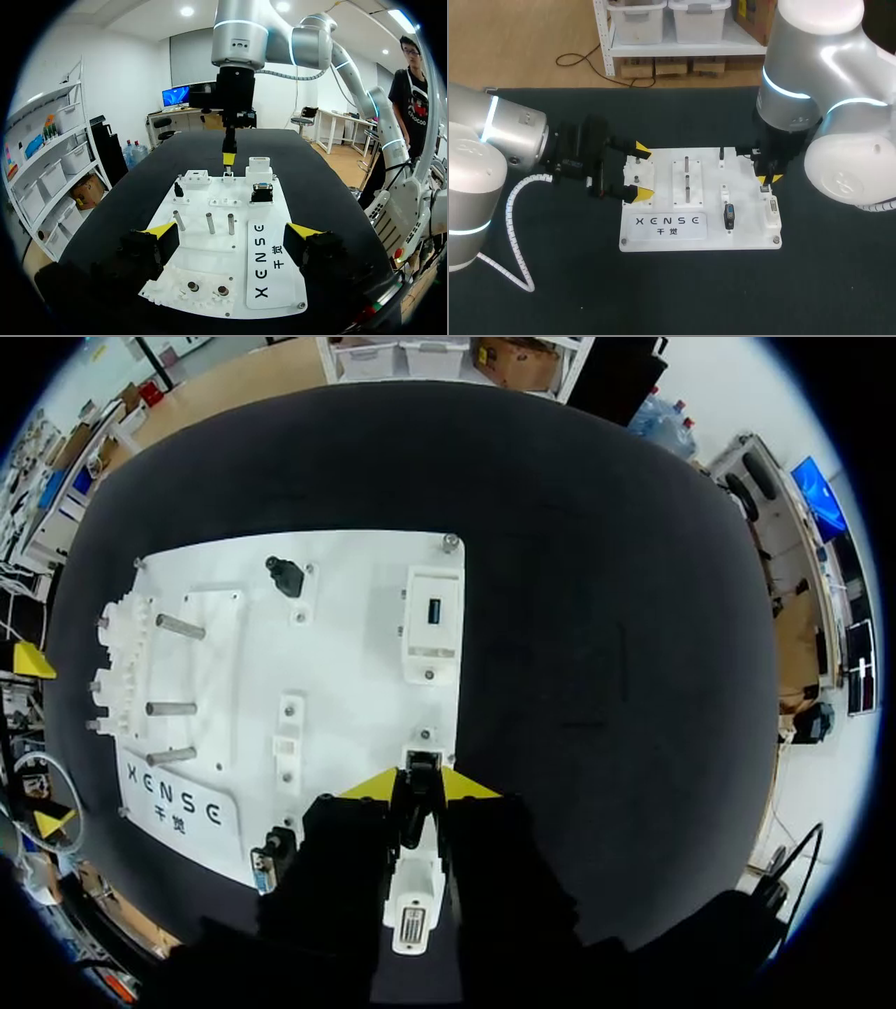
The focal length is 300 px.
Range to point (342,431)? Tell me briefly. About 19 centimeters.
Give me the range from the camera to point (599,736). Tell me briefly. Roughly 17 centimeters from the viewpoint.
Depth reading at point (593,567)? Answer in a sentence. I'd say 18 centimeters.
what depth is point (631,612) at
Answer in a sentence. I'd estimate 18 centimeters.
